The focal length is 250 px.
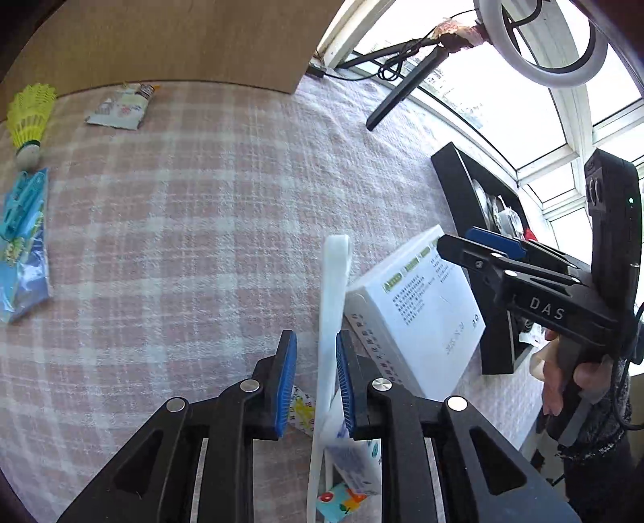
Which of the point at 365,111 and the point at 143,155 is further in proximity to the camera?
the point at 365,111

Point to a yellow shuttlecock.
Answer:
(28, 121)

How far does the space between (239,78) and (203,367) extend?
0.820 feet

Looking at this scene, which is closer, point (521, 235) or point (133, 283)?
point (133, 283)

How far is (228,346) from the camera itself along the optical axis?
131mm

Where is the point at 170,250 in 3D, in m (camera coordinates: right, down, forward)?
(-0.088, -0.013, 0.128)

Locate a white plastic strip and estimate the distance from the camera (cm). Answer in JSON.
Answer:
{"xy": [332, 306], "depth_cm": 12.8}

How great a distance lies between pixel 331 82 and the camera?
0.250 m

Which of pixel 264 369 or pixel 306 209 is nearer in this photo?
pixel 264 369

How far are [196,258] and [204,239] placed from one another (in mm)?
13

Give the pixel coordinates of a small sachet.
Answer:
(121,109)

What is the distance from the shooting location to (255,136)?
0.176 meters

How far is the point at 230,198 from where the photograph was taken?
0.154 meters

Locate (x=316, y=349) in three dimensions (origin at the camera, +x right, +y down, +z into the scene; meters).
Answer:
(-0.002, 0.050, 0.156)

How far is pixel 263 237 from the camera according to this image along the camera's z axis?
0.159m

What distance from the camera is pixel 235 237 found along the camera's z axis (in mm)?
150

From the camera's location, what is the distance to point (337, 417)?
0.378ft

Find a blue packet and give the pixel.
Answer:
[24, 241]

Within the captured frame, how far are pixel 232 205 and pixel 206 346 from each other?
9.1cm

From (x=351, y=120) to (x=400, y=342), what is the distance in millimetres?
236

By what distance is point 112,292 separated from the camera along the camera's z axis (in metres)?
0.105
